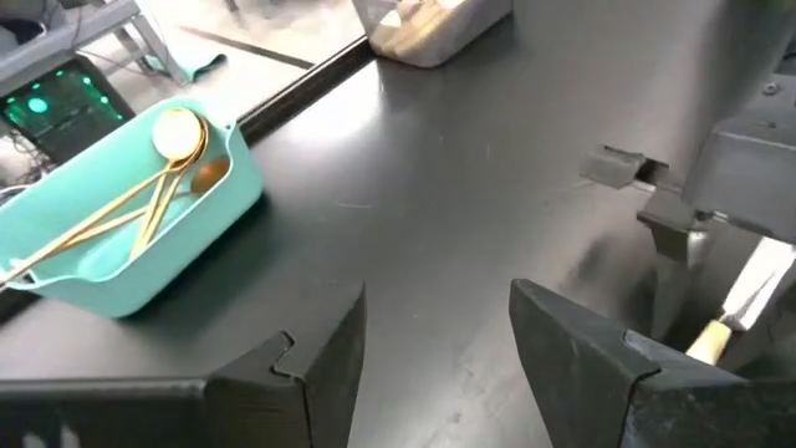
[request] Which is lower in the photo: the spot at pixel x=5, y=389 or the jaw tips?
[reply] The spot at pixel x=5, y=389 is lower in the photo.
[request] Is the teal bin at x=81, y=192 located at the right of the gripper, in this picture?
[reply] No.
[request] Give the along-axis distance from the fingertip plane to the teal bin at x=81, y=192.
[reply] About 0.277 m along the axis.
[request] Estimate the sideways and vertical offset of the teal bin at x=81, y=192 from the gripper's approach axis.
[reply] Go 0.321 m left and 0.044 m down.
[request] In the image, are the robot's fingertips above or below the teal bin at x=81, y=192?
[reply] The robot's fingertips appear below the teal bin at x=81, y=192 in the image.
